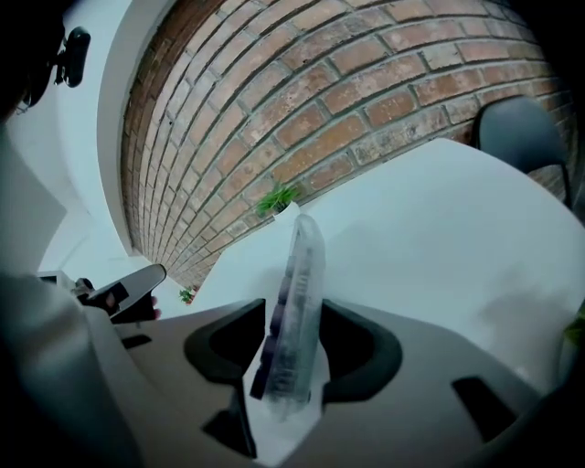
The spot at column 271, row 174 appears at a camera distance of 31.9 centimetres.
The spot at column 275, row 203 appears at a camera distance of 28.0 centimetres.
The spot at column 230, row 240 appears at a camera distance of 53.2 centimetres.
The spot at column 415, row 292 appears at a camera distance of 9.4 centimetres.
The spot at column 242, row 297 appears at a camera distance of 25.3 centimetres.
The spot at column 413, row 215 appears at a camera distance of 14.0 centimetres.
